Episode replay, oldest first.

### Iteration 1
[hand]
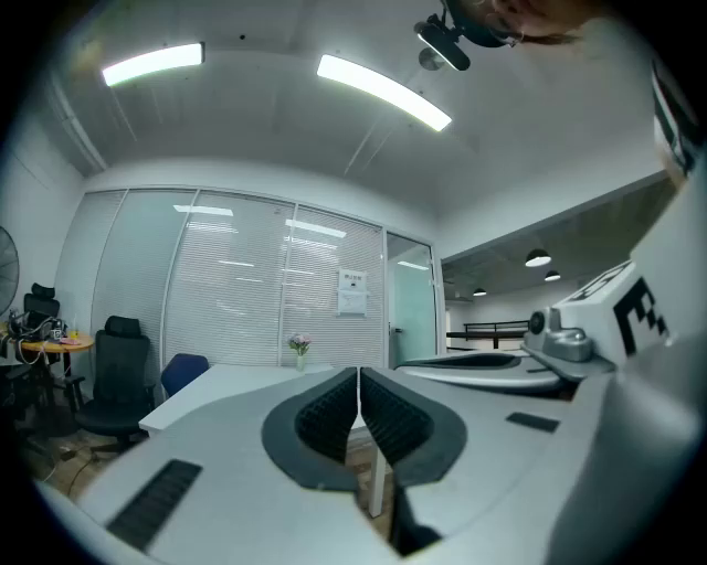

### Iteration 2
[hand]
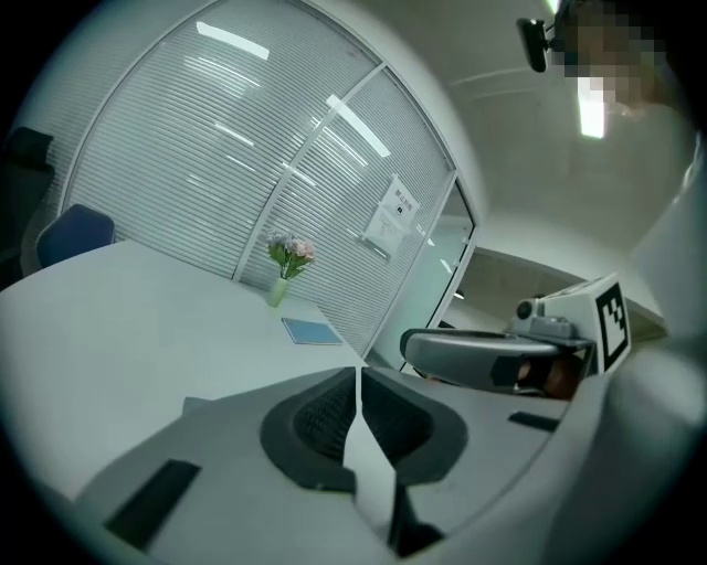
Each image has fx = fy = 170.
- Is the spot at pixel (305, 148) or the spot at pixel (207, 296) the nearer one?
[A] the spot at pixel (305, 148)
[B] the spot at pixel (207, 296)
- [B]
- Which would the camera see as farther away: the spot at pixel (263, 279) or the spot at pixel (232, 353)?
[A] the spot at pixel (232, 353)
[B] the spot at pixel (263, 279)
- [B]
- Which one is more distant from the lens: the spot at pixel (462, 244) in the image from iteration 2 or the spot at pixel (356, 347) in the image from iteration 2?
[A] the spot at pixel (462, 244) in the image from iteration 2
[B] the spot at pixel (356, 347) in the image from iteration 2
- [A]
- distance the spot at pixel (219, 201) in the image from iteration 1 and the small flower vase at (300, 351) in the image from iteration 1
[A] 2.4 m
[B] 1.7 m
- [B]
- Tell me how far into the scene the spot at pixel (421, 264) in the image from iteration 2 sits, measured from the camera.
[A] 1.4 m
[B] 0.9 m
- [A]
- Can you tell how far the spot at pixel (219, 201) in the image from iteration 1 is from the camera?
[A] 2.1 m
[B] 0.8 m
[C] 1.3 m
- [C]
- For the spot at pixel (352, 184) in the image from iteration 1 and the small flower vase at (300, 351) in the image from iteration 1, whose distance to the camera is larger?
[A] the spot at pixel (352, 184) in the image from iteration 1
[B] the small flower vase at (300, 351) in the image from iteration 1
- [A]
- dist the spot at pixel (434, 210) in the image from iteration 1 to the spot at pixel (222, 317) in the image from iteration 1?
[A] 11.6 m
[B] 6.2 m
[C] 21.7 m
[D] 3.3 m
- [D]
